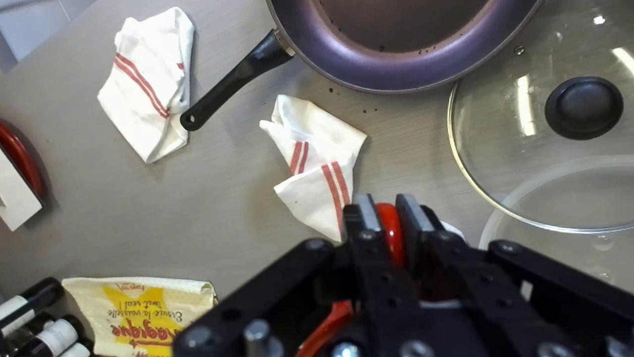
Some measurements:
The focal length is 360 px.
[request] closer one? point <287, 308> / the printed yellow towel @ <148, 323>
[reply] Point <287, 308>.
[request] What's the z-distance of the crumpled white cloth @ <317, 163> from the camera?
[reply] 20.1 inches.
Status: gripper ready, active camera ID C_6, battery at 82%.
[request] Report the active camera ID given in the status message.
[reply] The active camera ID is C_6.
[request] What is the depth value of the frying pan @ <406, 44>?
[reply] 17.8 inches.
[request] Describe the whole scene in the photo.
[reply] A robot gripper reaches over a grey surface where white cloths with red stripes lie near a dark frying pan. A clear lid with a black knob is on the right, and a yellow and cream printed cloth lies at the lower left. Some bottle-like items and a red object are partly visible along the left edge.
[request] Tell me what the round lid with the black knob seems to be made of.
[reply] The lid seems to be made mostly of clear glass.
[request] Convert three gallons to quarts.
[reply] Three gallons is 12 quarts.
[request] What's the spatial distance between the crumpled white cloth @ <317, 163> and the frying pan @ <406, 44>?
[reply] 7.5 inches.
